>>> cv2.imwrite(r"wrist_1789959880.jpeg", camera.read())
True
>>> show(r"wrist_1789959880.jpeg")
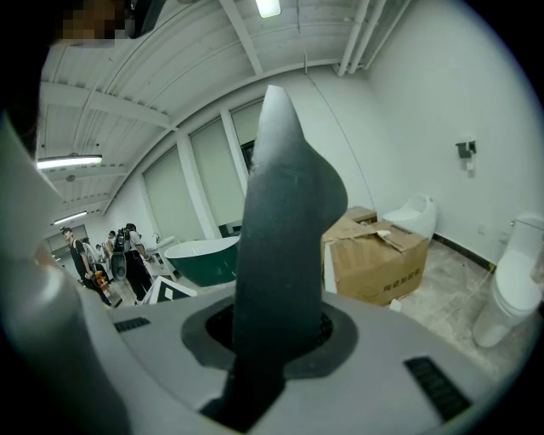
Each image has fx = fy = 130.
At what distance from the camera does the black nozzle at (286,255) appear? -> ~0.06m
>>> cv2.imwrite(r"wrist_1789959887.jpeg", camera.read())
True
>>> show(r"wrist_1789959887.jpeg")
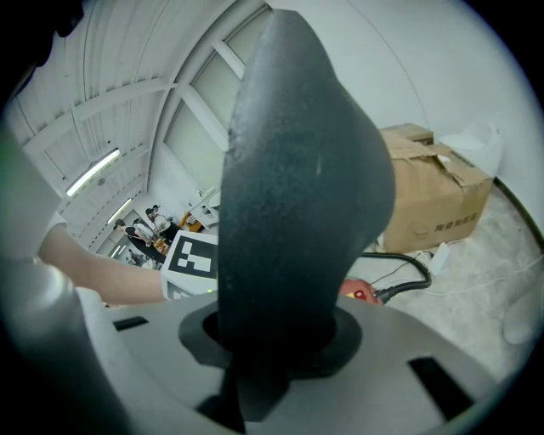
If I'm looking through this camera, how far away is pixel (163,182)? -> ~3.24m
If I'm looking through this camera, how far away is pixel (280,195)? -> ~0.06m
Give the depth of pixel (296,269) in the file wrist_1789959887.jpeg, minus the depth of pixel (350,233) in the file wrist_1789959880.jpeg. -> -0.61m
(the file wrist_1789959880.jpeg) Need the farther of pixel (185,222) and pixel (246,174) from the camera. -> pixel (185,222)
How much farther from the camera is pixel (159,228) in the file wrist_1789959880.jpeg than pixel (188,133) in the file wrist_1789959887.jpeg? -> 0.47m
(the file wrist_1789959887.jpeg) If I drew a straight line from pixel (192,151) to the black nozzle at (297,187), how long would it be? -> ~3.18m
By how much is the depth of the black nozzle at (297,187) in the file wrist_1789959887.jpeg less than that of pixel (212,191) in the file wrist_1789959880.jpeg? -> 2.00m
